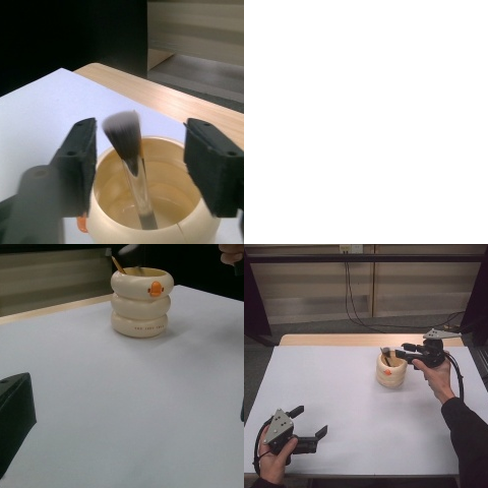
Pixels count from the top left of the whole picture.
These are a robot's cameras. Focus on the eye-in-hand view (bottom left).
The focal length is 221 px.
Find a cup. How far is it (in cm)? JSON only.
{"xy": [141, 301], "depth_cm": 34.1}
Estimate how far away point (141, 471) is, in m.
0.178
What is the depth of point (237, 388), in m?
0.269
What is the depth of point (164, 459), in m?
0.187
